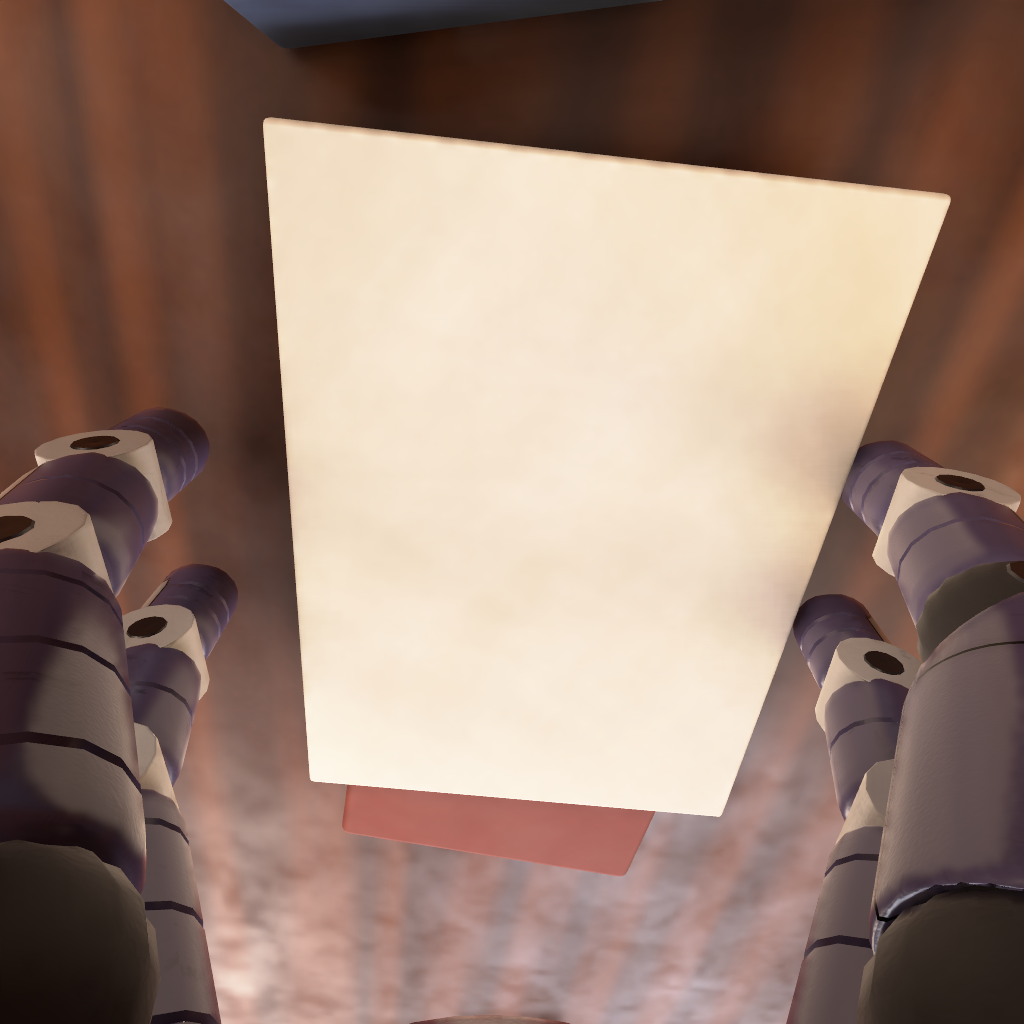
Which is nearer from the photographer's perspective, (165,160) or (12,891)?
(12,891)

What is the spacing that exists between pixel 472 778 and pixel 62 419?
0.213 metres

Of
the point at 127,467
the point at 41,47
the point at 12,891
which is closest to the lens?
the point at 12,891

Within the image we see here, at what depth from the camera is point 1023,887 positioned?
5.2cm

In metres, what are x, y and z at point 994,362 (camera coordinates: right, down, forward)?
(0.166, -0.052, 0.196)

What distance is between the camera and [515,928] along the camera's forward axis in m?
0.338

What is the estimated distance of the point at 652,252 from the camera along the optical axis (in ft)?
0.508

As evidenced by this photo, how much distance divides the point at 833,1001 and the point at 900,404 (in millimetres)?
182

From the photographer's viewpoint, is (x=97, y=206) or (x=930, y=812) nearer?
(x=930, y=812)

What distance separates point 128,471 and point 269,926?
0.332 m

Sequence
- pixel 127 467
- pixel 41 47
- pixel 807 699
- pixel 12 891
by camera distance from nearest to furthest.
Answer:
pixel 12 891 < pixel 127 467 < pixel 41 47 < pixel 807 699

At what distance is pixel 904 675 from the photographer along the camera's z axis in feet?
0.551

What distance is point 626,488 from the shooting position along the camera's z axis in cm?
18.4

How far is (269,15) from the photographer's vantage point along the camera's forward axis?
5.46 inches

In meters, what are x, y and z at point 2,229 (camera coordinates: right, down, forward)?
(-0.166, -0.092, 0.185)

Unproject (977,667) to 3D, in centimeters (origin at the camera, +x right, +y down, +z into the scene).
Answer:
(6.7, 2.2, 8.1)

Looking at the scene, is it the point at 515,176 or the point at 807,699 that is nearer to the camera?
the point at 515,176

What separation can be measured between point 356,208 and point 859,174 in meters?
0.151

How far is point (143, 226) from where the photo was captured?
0.184m

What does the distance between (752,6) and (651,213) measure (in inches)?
2.67

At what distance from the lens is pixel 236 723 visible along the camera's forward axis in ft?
0.898

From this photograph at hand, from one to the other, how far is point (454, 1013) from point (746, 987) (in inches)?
7.50

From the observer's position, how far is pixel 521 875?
317 millimetres
